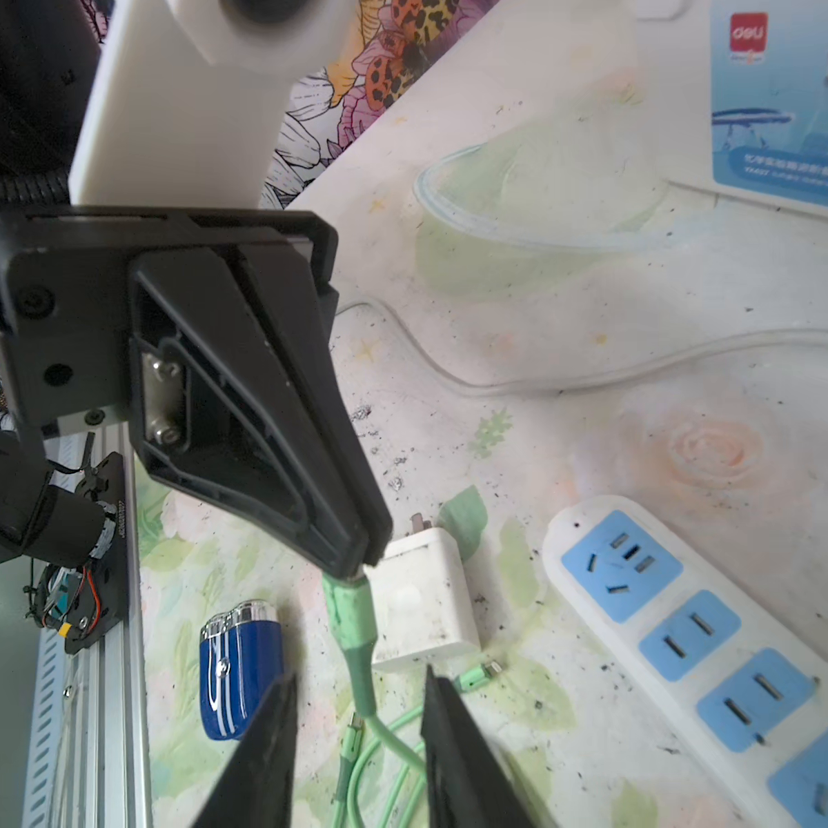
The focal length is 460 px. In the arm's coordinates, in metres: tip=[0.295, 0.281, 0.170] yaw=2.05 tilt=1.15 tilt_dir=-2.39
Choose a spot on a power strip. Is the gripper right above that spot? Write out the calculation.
Power strip: at (806, 751)
Spot straight below the gripper: (547, 744)
Offset right in the image ≈ 0.088 m
Offset up in the image ≈ -0.005 m
Image right, in the arm's axes = (cos(yaw), sin(yaw)) = (cos(2.05), sin(2.05)) = (-0.461, 0.887)
Image up, in the arm's axes = (-sin(yaw), cos(yaw)) = (-0.887, -0.461)
Move = offset right · image right + offset up · image up = 0.088 · (-0.461, 0.887) + (-0.005) · (-0.887, -0.461) = (-0.036, 0.080) m
Goal = tip + move = (0.295, 0.281) + (-0.036, 0.080) = (0.259, 0.361) m
Length of the move = √((-0.036)² + 0.080²) = 0.088 m
Lined up (within 0.02 m)? 0.088 ≥ 0.02, so no
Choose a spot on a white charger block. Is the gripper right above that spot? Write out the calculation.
White charger block: at (420, 590)
Spot straight below the gripper: (547, 744)
Offset right in the image ≈ -0.042 m
Offset up in the image ≈ 0.062 m
Image right, in the arm's axes = (cos(yaw), sin(yaw)) = (cos(2.05), sin(2.05)) = (-0.461, 0.887)
Image up, in the arm's axes = (-sin(yaw), cos(yaw)) = (-0.887, -0.461)
Move = offset right · image right + offset up · image up = -0.042 · (-0.461, 0.887) + 0.062 · (-0.887, -0.461) = (-0.036, -0.066) m
Goal = tip + move = (0.295, 0.281) + (-0.036, -0.066) = (0.259, 0.215) m
Length of the move = √((-0.036)² + (-0.066)²) = 0.075 m
Lined up (within 0.02 m)? 0.075 ≥ 0.02, so no
